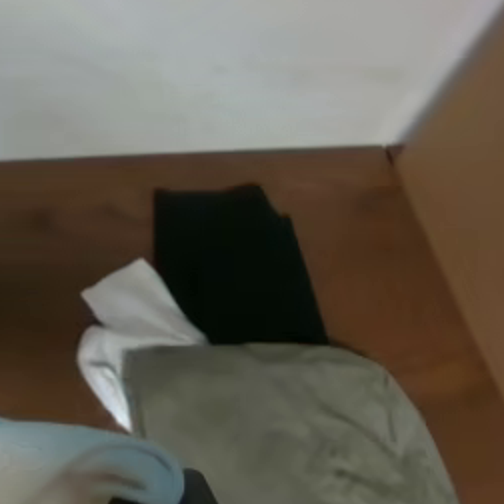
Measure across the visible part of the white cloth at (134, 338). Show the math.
Physical size ≈ 11.7 cm
Endpoints: (84, 377), (177, 307)
Size in the image = √((177 − 84)² + (377 − 307)²) = 116 px
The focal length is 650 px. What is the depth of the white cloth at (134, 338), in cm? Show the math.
Depth = focal length × physical size ÷ size in the image = 650 × 11.7 ÷ 116 = 65.6 cm
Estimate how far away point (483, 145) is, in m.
0.699
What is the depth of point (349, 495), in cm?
53.8
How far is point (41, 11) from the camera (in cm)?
55.9
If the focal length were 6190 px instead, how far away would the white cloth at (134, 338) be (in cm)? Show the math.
Depth = focal length × physical size ÷ size in the image = 6190 × 11.7 ÷ 116 = 624.3 cm
